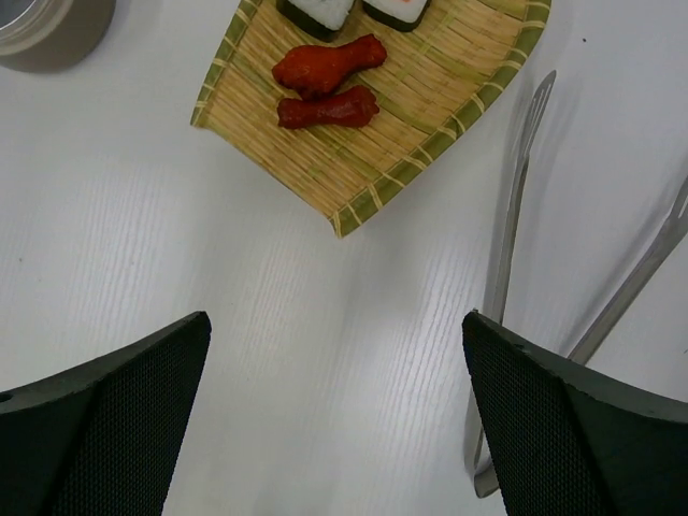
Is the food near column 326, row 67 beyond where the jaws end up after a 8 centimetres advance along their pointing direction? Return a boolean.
True

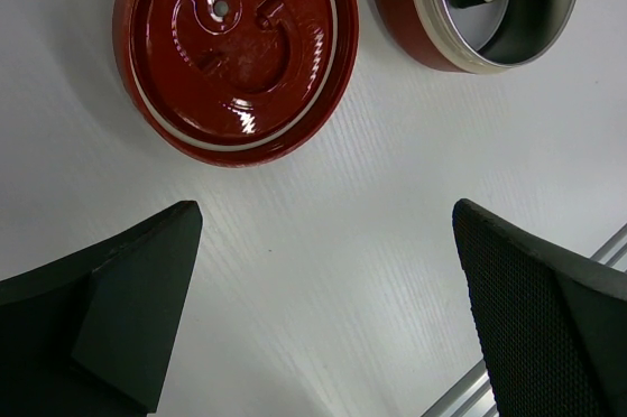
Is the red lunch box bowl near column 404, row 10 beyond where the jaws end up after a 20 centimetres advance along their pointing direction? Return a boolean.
False

